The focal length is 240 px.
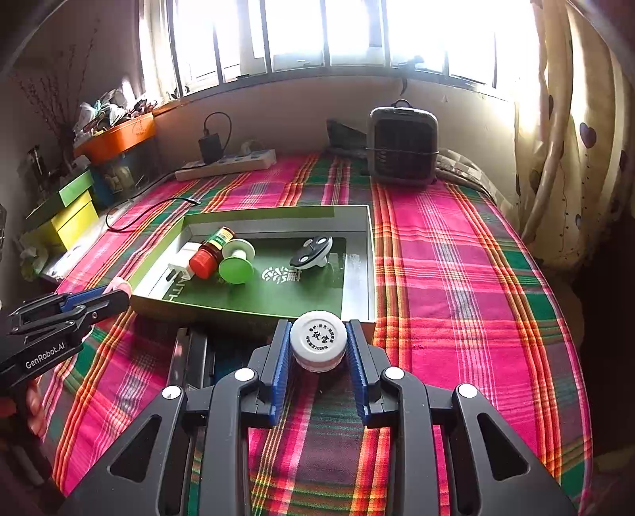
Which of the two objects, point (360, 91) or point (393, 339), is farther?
point (360, 91)

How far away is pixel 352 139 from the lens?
19.25 inches

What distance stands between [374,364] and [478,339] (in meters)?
0.146

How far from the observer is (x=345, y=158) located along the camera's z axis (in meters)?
0.510

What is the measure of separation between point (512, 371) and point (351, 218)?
226 millimetres

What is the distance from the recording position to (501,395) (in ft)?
0.412

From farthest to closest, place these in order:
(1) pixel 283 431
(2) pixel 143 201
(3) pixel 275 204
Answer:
(2) pixel 143 201, (3) pixel 275 204, (1) pixel 283 431

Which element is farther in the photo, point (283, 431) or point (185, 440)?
point (283, 431)

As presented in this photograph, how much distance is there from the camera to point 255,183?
0.412 meters

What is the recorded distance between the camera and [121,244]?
0.334 metres

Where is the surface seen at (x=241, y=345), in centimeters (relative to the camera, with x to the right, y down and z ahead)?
(-5.6, 6.0, 17.4)

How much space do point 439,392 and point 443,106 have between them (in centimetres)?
59.6

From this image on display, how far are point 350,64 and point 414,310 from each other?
1.802ft

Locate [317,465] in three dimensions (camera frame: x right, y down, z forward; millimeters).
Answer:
(1, 123, 114)

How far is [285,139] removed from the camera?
54.5 centimetres

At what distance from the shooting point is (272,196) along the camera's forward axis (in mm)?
381

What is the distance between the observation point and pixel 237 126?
1.754 feet

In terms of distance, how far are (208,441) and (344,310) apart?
16.5cm

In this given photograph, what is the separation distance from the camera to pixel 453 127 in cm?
44.0

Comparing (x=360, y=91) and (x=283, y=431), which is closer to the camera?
(x=283, y=431)

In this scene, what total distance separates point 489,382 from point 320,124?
1.898 feet

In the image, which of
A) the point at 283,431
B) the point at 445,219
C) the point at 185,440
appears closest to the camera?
the point at 185,440

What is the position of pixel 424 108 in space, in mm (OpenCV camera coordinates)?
(248, -361, 432)
